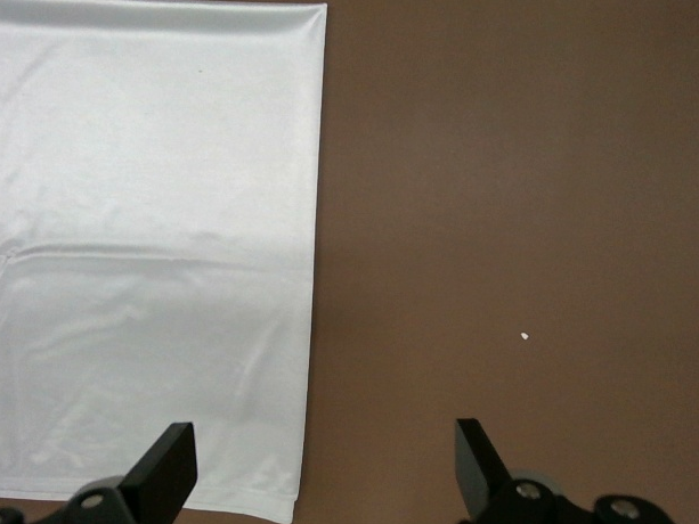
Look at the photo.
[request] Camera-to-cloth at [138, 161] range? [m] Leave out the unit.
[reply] 0.589
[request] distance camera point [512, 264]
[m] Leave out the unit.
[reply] 0.582
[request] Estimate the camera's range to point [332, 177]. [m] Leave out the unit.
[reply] 0.579
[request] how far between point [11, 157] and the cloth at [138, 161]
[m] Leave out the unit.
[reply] 0.173
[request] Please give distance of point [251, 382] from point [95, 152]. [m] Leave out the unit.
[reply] 0.376
